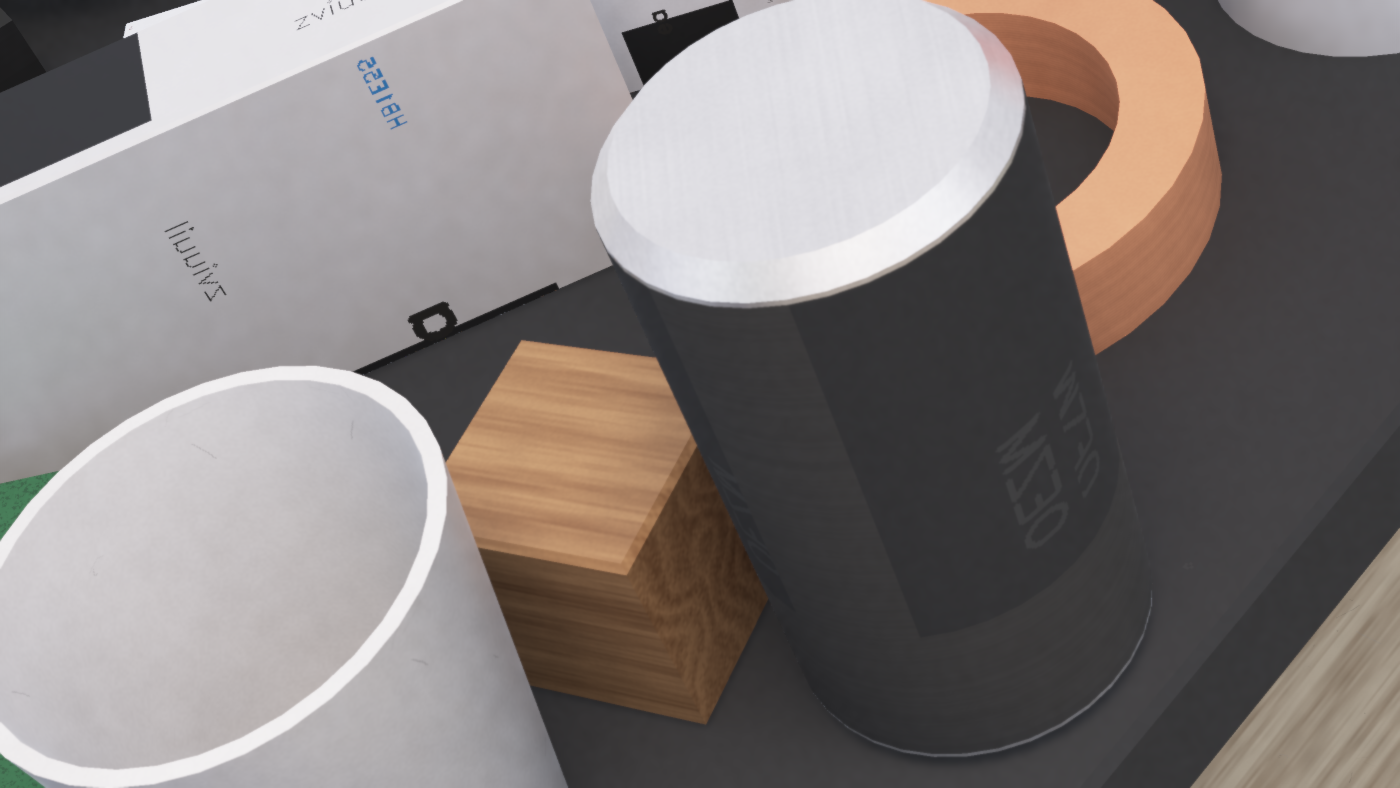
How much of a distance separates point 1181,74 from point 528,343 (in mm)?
145

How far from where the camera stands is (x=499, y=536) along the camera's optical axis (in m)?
0.394

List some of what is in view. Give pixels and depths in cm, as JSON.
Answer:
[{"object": "block", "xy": [605, 532], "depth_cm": 38.7}]

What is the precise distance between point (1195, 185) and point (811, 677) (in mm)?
131

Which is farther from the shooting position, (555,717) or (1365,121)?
(1365,121)

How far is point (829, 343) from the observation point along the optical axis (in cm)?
31.4

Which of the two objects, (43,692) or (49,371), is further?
(49,371)

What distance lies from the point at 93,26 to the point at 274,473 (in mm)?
315

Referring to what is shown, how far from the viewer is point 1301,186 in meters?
0.459

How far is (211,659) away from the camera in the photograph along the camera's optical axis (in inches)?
15.48

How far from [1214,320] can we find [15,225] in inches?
9.57

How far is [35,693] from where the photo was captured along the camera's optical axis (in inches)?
13.97

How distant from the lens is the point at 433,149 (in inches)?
18.68

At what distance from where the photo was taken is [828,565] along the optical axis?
0.353 metres

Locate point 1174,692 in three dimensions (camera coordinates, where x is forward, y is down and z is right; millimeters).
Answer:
(389, 52, 82)

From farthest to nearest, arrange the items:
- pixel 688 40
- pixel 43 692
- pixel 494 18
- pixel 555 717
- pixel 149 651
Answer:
pixel 688 40
pixel 494 18
pixel 555 717
pixel 149 651
pixel 43 692

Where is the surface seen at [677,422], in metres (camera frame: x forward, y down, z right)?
(0.399, 0.005, -0.004)

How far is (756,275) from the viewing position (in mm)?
309
